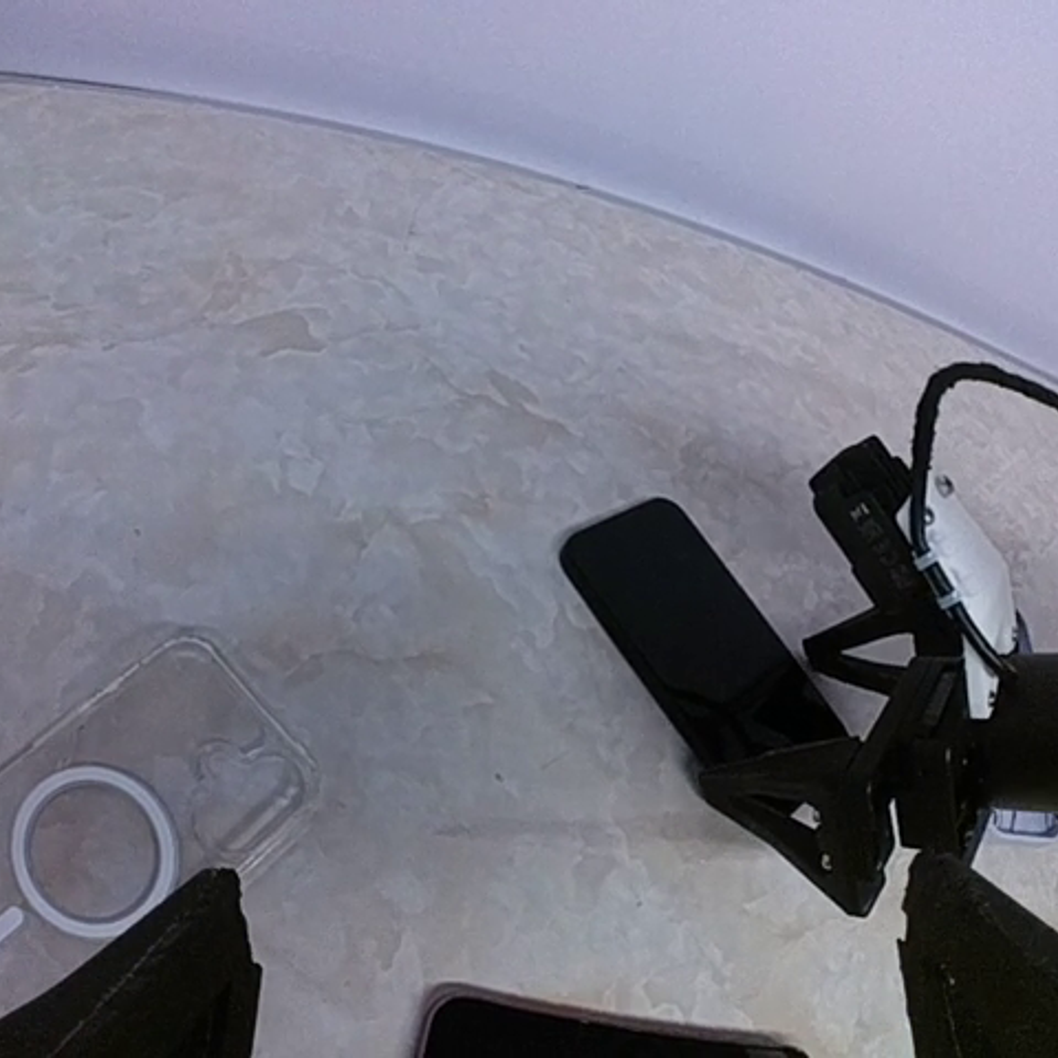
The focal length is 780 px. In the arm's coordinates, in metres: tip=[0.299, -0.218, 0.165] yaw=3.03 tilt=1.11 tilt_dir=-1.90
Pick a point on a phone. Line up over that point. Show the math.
Phone: pixel (664, 596)
Spot straight below the gripper: (371, 960)
Offset right in the picture ≈ 0.111 m
Offset up in the picture ≈ 0.153 m
Picture right, in the arm's axes = (cos(yaw), sin(yaw)) = (cos(3.03), sin(3.03)) = (-0.994, 0.111)
Picture up, in the arm's axes = (-sin(yaw), cos(yaw)) = (-0.111, -0.994)
Move = offset right × picture right + offset up × picture up = 0.111 × (-0.994, 0.111) + 0.153 × (-0.111, -0.994) = (-0.127, -0.140) m
Target = tip + move = (0.299, -0.218) + (-0.127, -0.140) = (0.172, -0.358) m
Distance to move = √((-0.127)² + (-0.140)²) = 0.189 m
Lined up before moving (within 0.02 m)? 0.189 ≥ 0.02, so no
